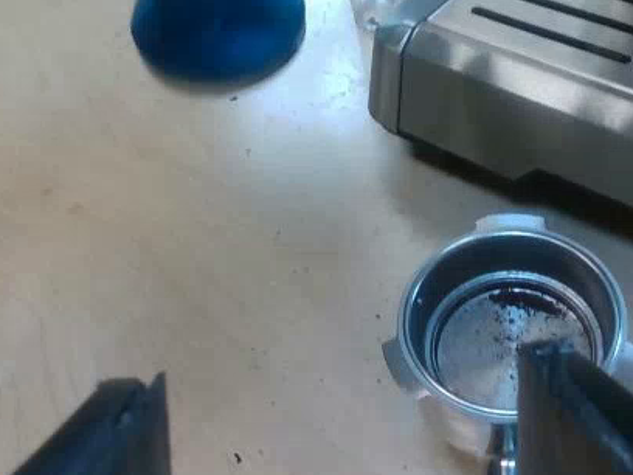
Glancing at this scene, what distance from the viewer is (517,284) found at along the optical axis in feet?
0.90

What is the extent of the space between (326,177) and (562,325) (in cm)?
15.3

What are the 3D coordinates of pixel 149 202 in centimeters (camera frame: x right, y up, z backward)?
(-7.1, 1.5, -40.7)

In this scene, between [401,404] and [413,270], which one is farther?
[413,270]

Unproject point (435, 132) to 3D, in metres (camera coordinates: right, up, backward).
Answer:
(0.046, 0.041, -0.365)

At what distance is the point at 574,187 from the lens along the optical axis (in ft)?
1.18

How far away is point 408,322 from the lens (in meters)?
0.26

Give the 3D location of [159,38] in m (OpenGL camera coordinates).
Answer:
(-0.044, 0.056, -0.264)

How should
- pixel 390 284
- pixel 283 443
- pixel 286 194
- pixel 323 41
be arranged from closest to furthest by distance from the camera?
pixel 283 443 → pixel 390 284 → pixel 286 194 → pixel 323 41

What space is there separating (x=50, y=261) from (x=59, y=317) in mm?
33

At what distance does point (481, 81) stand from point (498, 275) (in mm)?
93

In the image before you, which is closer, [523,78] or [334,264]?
[523,78]

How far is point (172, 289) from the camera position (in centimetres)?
36.9

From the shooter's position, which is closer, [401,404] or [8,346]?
[401,404]

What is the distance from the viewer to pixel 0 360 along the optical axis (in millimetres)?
361

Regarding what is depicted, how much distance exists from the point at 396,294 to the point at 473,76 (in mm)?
83

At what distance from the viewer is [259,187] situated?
1.311ft

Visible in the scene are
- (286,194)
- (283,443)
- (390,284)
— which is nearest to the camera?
(283,443)

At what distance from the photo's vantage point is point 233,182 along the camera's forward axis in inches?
15.95

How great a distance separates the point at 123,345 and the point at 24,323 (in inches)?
1.82

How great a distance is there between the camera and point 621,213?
13.61 inches

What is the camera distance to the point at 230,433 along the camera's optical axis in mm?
319

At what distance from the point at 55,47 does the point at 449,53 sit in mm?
249
